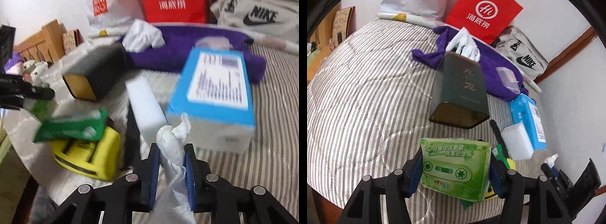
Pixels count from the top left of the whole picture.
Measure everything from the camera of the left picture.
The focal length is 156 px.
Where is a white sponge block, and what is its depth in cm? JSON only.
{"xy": [145, 106], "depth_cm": 16.8}
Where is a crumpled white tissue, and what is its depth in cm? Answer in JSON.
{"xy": [172, 151], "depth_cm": 10.9}
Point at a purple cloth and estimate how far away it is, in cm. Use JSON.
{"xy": [167, 53], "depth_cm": 28.6}
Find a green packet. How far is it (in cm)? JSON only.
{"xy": [72, 126], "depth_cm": 18.5}
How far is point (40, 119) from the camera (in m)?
0.17
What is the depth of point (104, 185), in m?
0.16
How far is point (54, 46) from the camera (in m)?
0.76
